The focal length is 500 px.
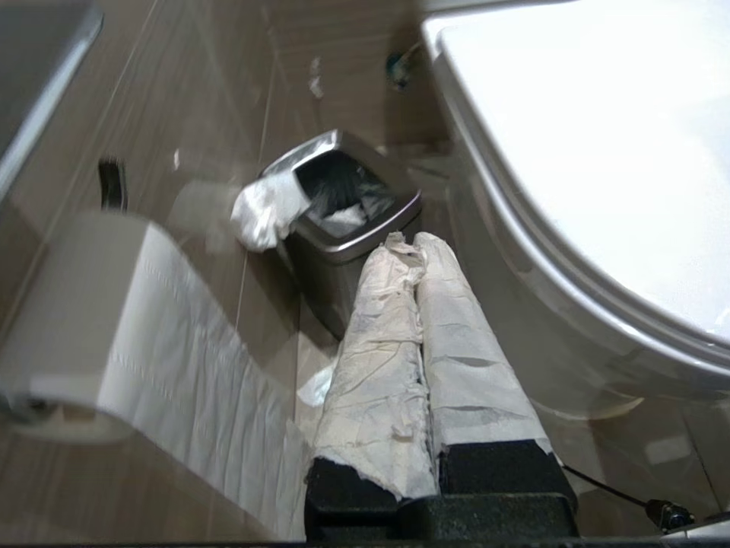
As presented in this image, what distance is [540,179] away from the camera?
452 mm

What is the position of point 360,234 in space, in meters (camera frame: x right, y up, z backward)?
(-0.006, 0.051, -0.648)

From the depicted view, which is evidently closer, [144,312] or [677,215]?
[144,312]

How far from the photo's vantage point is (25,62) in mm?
180

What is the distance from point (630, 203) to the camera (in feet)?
1.390

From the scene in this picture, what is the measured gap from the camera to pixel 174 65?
1.673 ft

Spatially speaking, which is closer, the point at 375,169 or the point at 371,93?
the point at 375,169

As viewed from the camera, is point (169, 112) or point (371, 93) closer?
point (169, 112)

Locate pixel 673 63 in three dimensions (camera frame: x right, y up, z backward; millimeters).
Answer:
(324, 221, -517)

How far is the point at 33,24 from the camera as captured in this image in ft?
0.637

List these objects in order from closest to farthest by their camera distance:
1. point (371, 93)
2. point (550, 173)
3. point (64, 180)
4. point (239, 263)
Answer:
1. point (64, 180)
2. point (550, 173)
3. point (239, 263)
4. point (371, 93)

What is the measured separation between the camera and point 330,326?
855mm

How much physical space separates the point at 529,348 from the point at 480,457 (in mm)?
635

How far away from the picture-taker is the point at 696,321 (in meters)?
0.358

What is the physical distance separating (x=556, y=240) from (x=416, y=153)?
0.818 meters

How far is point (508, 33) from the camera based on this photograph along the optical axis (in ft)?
1.923

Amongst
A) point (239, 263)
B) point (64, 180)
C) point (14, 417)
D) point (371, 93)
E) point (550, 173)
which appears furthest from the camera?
point (371, 93)

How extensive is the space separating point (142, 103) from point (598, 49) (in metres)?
0.476

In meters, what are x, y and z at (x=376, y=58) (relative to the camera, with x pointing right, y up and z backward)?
(0.025, 0.444, -1.023)

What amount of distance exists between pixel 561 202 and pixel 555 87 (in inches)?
6.26

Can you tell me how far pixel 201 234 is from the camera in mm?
536

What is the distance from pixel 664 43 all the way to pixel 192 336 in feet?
1.878

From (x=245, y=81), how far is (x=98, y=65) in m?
0.421
